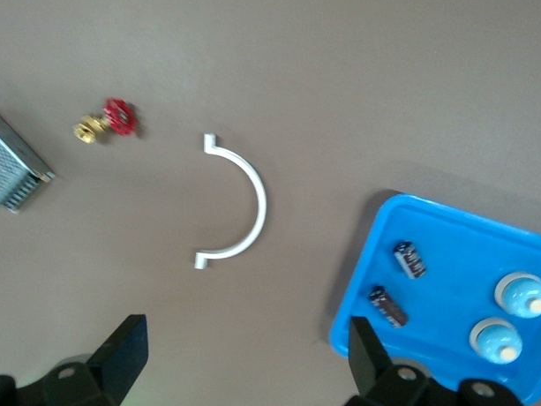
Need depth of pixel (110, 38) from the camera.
0.468 m.
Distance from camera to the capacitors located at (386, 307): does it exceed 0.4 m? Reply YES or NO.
YES.
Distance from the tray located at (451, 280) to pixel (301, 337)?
0.247 m.
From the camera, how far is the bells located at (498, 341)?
0.482 m.
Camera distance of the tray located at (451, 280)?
0.509 m.
